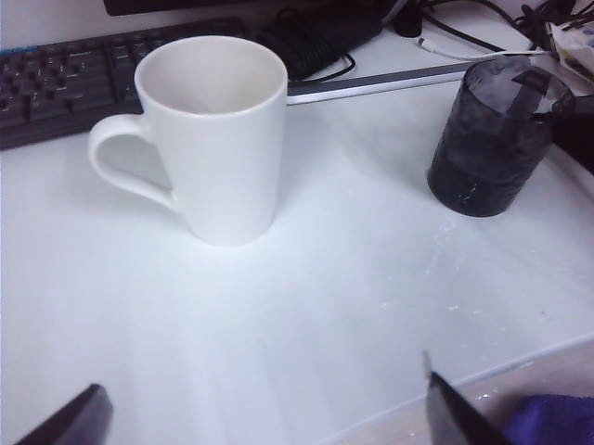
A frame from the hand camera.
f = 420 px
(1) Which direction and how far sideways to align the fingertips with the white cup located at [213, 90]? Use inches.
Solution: left by 2.2 in
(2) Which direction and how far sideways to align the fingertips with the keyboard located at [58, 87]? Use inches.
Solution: left by 8.6 in
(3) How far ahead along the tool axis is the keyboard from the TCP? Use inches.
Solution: approx. 13.1 in
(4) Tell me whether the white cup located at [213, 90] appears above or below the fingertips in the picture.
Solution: above
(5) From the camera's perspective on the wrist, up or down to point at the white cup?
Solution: up
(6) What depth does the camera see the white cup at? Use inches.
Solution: approx. 11.3 in
